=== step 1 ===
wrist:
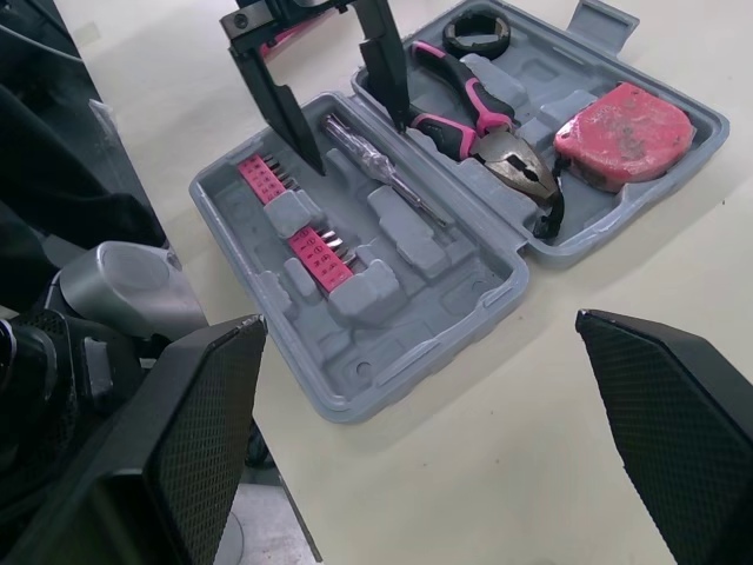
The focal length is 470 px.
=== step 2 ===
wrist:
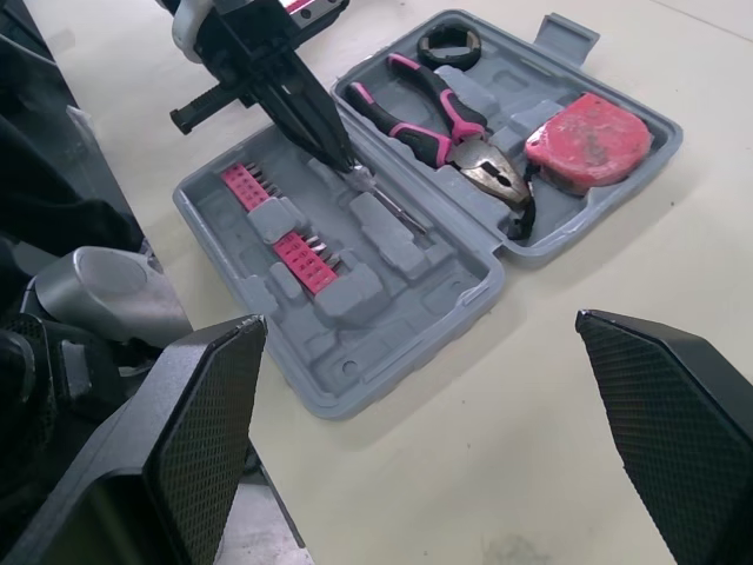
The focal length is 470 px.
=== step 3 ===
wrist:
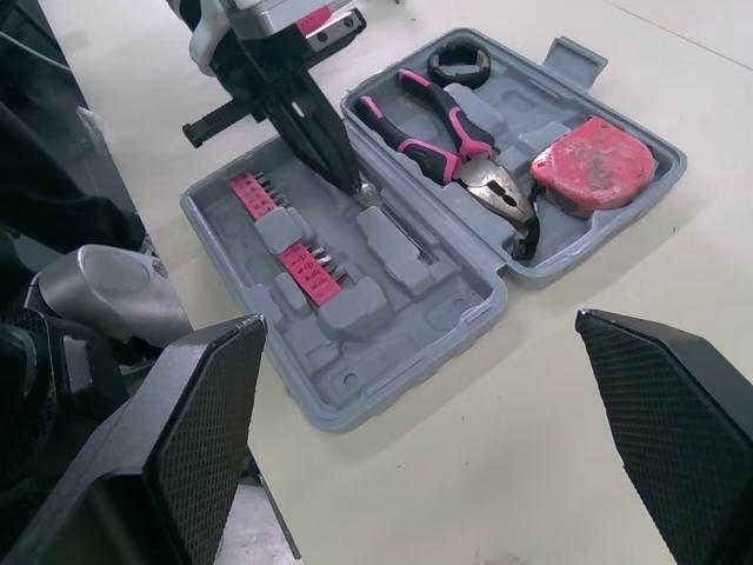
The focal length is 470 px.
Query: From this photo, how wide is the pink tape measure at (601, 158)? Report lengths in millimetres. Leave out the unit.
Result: 59
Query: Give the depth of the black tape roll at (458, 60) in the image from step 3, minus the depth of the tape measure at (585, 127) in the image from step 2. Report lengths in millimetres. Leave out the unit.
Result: 83
